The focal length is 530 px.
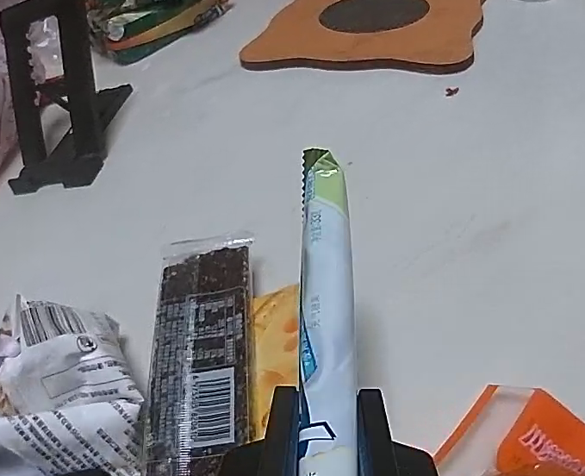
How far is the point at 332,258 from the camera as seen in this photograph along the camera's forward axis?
0.14 metres

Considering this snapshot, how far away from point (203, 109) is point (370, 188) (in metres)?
0.16

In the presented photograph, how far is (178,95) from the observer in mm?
406

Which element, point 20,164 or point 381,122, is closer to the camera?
point 381,122

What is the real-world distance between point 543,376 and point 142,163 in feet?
0.91

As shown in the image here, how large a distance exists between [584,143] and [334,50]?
7.83 inches

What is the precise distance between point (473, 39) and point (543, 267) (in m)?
0.23

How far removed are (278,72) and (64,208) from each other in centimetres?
18.8

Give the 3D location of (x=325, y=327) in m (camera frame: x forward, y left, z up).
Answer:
(0.121, -0.007, -0.020)

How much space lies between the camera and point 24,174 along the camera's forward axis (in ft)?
1.19

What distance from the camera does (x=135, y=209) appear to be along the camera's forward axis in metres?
0.31

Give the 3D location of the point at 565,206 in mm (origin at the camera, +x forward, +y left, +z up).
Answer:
(240, -136, 17)

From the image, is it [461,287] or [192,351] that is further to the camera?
[461,287]

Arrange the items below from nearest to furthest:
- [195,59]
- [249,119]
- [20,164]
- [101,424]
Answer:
1. [101,424]
2. [249,119]
3. [20,164]
4. [195,59]

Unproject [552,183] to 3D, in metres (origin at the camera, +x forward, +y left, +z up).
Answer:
(0.253, -0.135, 0.030)

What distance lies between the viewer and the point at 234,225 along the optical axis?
0.28m

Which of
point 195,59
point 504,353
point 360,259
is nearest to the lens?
point 504,353

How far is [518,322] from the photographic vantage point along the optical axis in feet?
0.67

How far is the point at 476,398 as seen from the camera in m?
0.18

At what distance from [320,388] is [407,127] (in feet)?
0.78

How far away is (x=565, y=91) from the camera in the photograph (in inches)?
12.11

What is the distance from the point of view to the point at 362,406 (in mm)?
107

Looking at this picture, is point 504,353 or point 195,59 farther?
point 195,59
